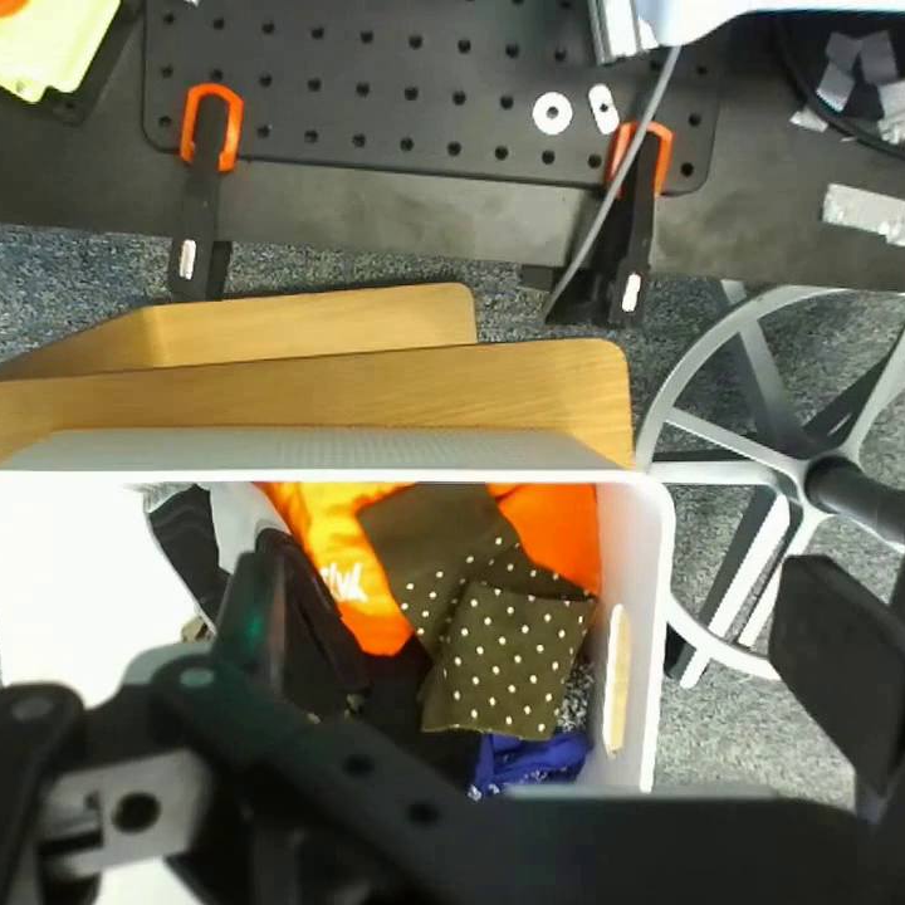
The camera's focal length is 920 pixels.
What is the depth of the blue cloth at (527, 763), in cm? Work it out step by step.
Real span ≈ 7.5 cm
Edges: (474, 767), (586, 759)
Apparent span = √((586 - 474)² + (767 - 759)²) = 112 px
Distance from the camera = focal length × real span / apparent span = 920 × 7.5 / 112 = 61.6 cm
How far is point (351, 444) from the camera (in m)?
0.544
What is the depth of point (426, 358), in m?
0.622
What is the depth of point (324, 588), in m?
0.597
